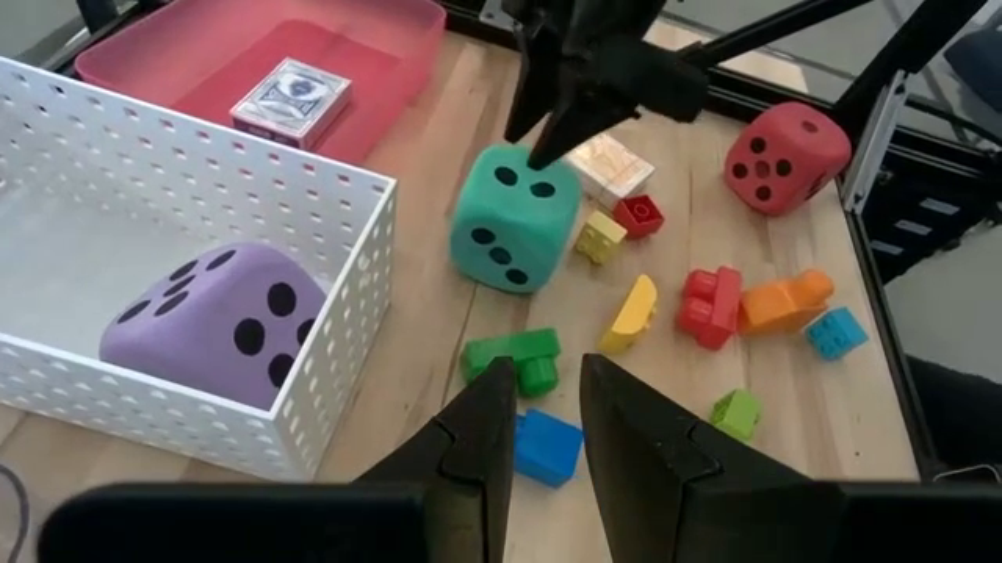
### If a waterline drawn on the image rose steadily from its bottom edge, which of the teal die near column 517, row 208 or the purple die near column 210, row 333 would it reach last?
the teal die

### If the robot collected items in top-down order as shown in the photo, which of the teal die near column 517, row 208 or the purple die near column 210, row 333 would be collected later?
the purple die

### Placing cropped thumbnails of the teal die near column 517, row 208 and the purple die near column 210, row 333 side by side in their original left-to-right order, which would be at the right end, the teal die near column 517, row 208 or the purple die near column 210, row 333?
the teal die

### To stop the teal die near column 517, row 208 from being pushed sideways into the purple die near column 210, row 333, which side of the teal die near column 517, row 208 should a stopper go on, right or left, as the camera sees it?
left

